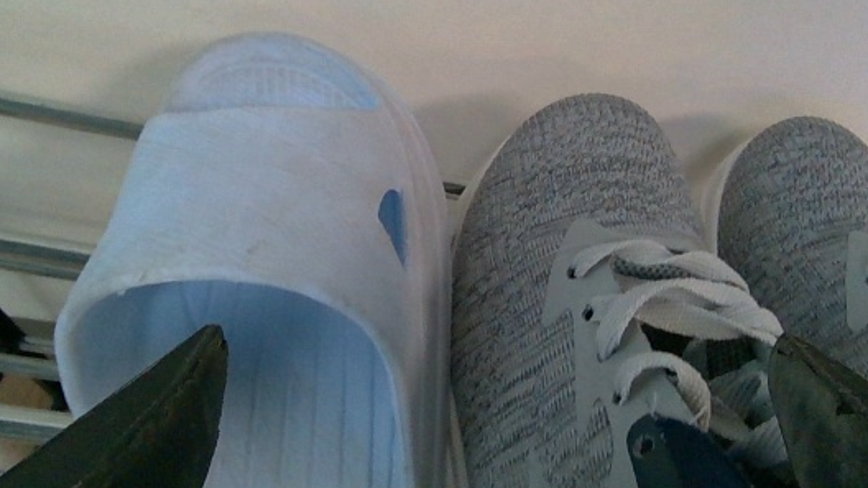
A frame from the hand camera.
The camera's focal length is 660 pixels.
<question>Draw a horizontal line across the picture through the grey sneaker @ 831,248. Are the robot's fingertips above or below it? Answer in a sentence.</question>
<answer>In the picture, the robot's fingertips are below the grey sneaker @ 831,248.</answer>
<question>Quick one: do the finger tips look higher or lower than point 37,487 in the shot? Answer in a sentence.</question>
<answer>In the shot, the finger tips appear higher than point 37,487.</answer>
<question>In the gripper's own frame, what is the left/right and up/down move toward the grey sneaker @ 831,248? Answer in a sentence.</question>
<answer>The gripper should go 11.6 cm to the right and 4.8 cm down.</answer>
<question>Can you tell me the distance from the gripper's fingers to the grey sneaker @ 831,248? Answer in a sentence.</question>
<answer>The grey sneaker @ 831,248 is located 15.9 cm from the end effector's fingertips.</answer>
